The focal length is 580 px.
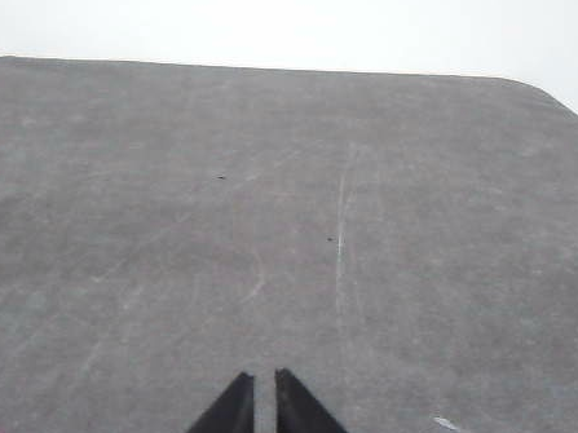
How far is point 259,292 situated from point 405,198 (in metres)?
0.17

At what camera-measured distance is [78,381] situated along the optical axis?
0.26 m

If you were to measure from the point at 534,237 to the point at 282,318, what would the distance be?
7.93 inches

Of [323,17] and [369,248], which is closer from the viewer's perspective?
[369,248]

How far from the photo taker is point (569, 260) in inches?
15.26

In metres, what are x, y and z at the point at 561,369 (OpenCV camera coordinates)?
(0.137, 0.077, 0.297)

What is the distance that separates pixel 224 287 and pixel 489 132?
1.167ft

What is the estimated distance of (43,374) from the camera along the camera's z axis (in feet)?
0.86

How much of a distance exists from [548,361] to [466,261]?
9.0cm

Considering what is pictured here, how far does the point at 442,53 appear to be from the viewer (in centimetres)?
71.1

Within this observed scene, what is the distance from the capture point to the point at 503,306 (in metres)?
0.34

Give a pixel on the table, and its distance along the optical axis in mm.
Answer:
(35,202), 395 mm

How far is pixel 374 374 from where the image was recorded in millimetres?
282

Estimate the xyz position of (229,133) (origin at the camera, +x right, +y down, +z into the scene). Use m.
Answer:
(-0.053, -0.074, 0.527)

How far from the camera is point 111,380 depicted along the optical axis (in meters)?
0.26

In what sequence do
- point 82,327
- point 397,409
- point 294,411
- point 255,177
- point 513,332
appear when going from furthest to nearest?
point 255,177, point 513,332, point 82,327, point 397,409, point 294,411

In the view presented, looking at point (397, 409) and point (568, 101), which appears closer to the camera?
point (397, 409)

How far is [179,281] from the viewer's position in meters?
0.33
